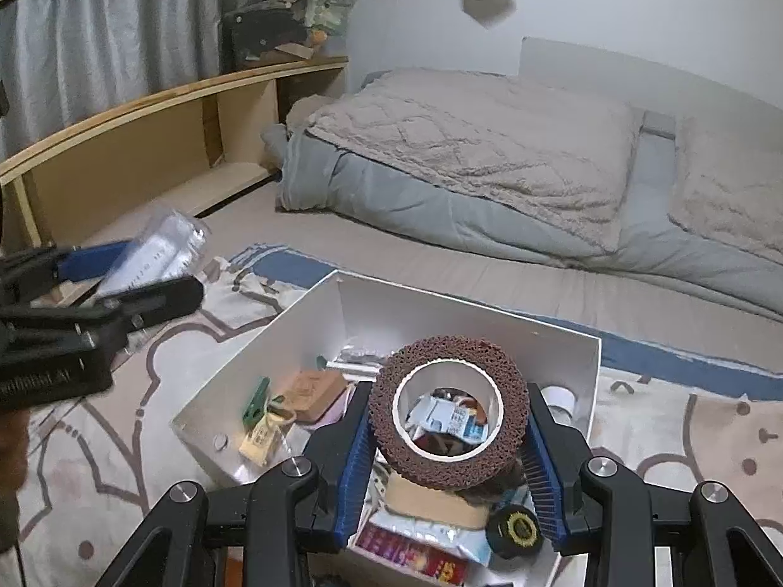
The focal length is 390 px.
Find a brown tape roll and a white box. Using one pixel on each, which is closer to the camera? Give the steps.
Brown tape roll: at (493, 456), depth: about 9.3 cm
White box: at (348, 308), depth: about 47.0 cm
Depths: 9.3 < 47.0
Closer: brown tape roll
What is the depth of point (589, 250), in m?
0.692
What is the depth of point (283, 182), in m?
0.772
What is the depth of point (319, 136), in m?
0.760
